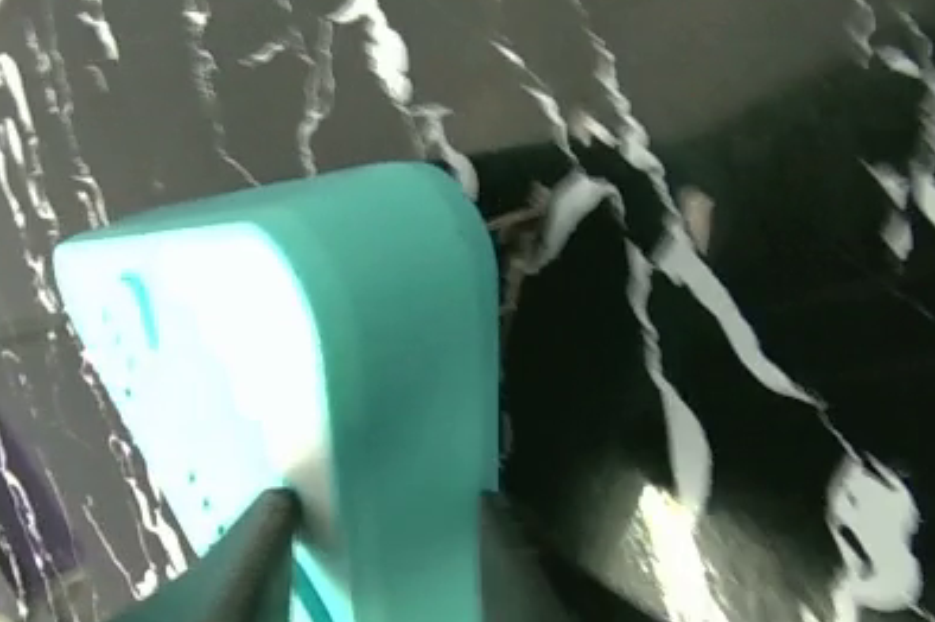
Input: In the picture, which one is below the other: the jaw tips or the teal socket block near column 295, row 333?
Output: The jaw tips.
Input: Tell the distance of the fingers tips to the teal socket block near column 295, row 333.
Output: Approx. 1.5 inches.
